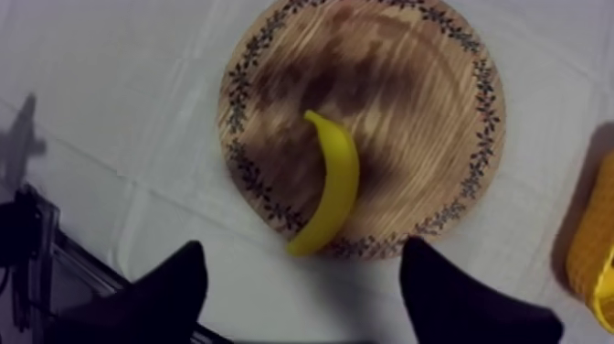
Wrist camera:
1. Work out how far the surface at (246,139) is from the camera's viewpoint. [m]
0.374 meters.
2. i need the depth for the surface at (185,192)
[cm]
39.4 centimeters.
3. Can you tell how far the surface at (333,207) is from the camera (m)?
0.334 meters.
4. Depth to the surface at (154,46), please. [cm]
39.0 centimeters.
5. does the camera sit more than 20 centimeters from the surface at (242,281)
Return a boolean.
True
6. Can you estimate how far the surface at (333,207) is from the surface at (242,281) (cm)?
14.8 centimeters.
